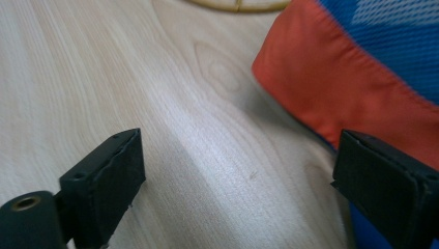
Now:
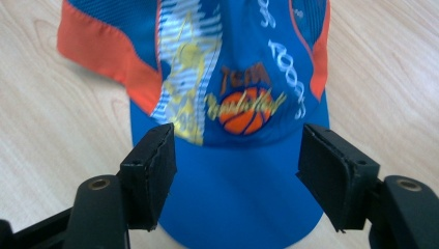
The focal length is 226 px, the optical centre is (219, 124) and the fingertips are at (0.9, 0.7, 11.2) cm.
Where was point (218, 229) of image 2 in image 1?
out of view
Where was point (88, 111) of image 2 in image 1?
[269, 176]
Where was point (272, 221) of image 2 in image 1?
out of view
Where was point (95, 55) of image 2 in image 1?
[312, 90]
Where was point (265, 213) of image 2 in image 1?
out of view
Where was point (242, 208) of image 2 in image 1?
out of view
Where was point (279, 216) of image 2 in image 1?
out of view
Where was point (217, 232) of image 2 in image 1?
out of view
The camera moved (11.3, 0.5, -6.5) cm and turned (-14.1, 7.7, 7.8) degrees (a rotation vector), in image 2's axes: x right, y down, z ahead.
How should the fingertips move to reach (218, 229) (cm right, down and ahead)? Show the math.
In image 1: out of view, so can't triangulate
Estimated depth ≈ 16.0 cm
Right of the camera = (x − centre x) × depth ÷ focal length = (218 − 219) × 16.0 ÷ 226 = -0.1 cm
Down from the camera = (y − centre y) × depth ÷ focal length = (229 − 124) × 16.0 ÷ 226 = 7.4 cm
From the fingertips = (right, down, depth) − fingertips = (-0.1, 7.4, 16.0) − (0.9, 0.7, 11.2) = (-1.0, 6.7, 4.8) cm
Would closing now pinch that exact spot? no
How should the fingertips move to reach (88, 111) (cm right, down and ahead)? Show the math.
In image 1: (269, 176)
Lens distortion: small
With the camera's turn undone = (269, 176) rotated by (14.1, -7.7, -7.8) degrees = (240, 114)
Parallax in x = 240 − 88 = 152 px
Pixels from centre = 240 − 219 = 21 px
Depth = (focal length × move right − pixels from centre × move ahead) ÷ parallax = (226 × 11.3 − 21 × (-6.5)) ÷ 152 = (2553.8 − (-136.5)) ÷ 152 = 2690.3 ÷ 152 = 17.7 cm
Right of the camera = (x − centre x) × depth ÷ focal length = (88 − 219) × 17.7 ÷ 226 = -10.3 cm
Down from the camera = (y − centre y) × depth ÷ focal length = (111 − 124) × 17.7 ÷ 226 = -1.0 cm
From the fingertips = (right, down, depth) − fingertips = (-10.3, -1.0, 17.7) − (0.9, 0.7, 11.2) = (-11.2, -1.7, 6.5) cm
Would closing now pinch that exact spot? no
